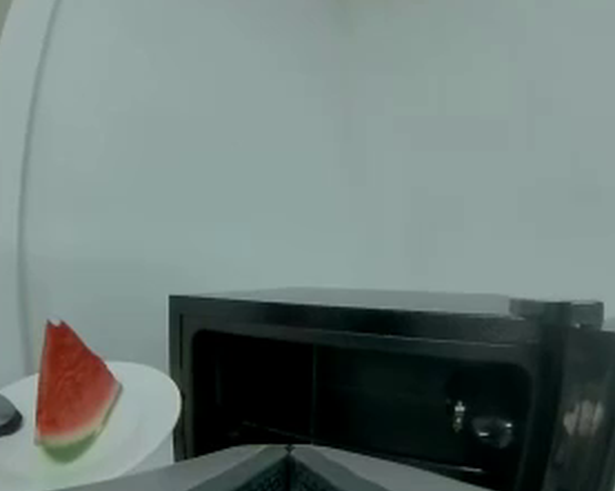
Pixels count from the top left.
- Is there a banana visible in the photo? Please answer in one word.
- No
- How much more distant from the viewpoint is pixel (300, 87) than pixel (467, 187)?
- About 16.4 cm.
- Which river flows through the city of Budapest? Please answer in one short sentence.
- The Danube flows through Budapest.
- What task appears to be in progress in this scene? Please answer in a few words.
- Possibly placing food in a microwave
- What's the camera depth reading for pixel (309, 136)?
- About 99.7 cm.
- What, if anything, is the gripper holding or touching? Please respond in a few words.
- Nothing that can be seen
